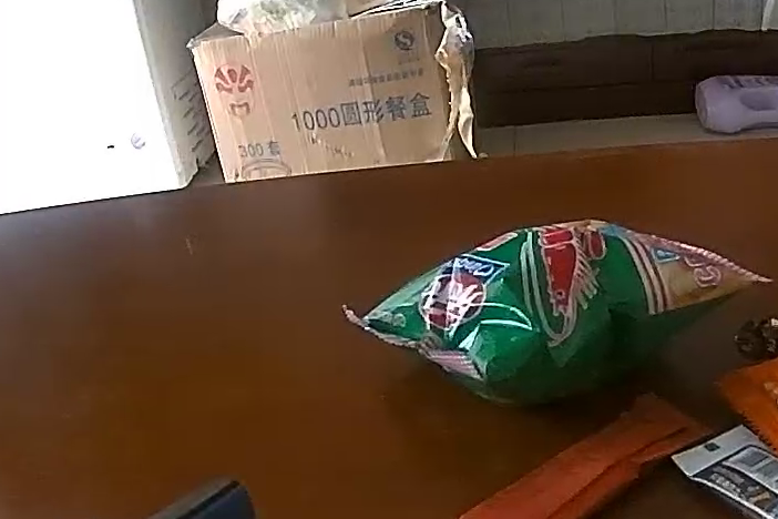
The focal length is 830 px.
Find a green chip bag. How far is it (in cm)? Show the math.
Position in the image: (553, 311)
Endpoints: (525, 227), (599, 385)
Size in the image = sqrt((599 - 525)^2 + (385 - 227)^2) = 174 px
Real size ≈ 6.8 cm
Depth = focal length * real size / size in the image = 830 * 6.8 / 174 = 32.4 cm
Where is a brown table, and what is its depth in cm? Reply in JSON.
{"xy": [110, 327], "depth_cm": 42.9}
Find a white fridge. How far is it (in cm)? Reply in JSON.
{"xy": [43, 17], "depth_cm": 173.7}
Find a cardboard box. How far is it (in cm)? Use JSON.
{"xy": [331, 94], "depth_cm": 162.4}
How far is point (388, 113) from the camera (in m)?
1.634
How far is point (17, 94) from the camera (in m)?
1.849
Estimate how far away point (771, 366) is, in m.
0.307
